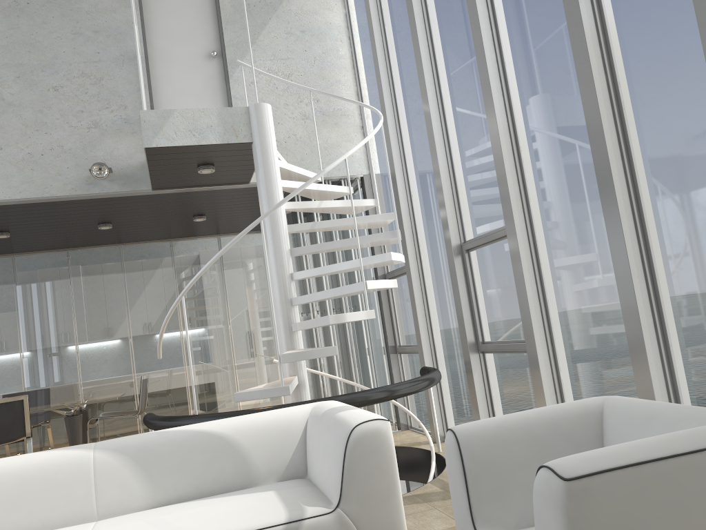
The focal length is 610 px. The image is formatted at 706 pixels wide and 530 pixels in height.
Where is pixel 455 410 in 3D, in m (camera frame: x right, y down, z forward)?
(0.87, 1.24, 5.21)

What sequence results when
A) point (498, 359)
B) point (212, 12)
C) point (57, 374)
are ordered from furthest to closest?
point (57, 374) → point (212, 12) → point (498, 359)

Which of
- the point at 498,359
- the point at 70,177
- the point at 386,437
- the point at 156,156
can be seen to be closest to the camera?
the point at 386,437

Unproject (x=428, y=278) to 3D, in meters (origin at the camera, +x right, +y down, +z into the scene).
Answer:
(0.67, 0.12, 5.45)

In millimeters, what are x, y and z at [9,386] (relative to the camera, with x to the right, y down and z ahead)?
(-4384, 1543, 7798)

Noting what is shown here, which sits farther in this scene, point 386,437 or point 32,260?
point 32,260

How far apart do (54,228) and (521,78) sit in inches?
214

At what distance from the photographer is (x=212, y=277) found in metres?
8.67

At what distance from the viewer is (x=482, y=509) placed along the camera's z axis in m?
1.99

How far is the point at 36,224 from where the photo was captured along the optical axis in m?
6.61

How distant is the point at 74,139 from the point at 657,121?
5048 millimetres

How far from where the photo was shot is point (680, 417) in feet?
5.91

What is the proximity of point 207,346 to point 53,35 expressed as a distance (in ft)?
14.2

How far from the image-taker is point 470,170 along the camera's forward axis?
14.7ft

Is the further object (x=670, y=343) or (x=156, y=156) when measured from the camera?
(x=156, y=156)

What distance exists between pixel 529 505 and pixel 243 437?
5.28 feet

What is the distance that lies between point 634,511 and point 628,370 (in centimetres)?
188

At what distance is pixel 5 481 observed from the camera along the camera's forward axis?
9.28ft

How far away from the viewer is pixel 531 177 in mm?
3763

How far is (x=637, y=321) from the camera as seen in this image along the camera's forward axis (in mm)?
2873

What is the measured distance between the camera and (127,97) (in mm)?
5972

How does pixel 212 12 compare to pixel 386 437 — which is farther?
pixel 212 12

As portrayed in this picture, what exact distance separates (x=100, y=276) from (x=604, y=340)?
6.90 m
